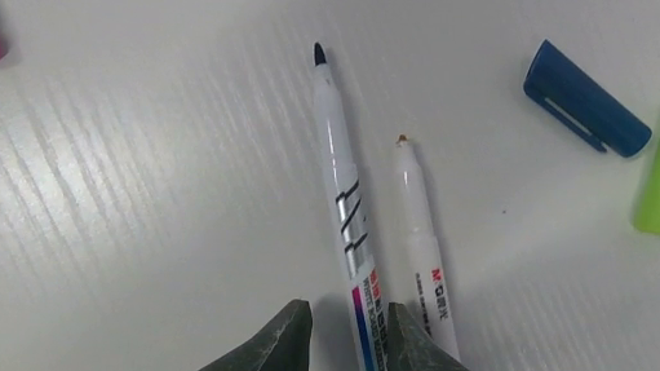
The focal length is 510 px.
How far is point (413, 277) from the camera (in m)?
0.152
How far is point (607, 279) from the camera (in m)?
0.157
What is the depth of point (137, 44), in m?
0.148
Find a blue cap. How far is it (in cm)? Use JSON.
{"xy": [558, 85], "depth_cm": 14.4}
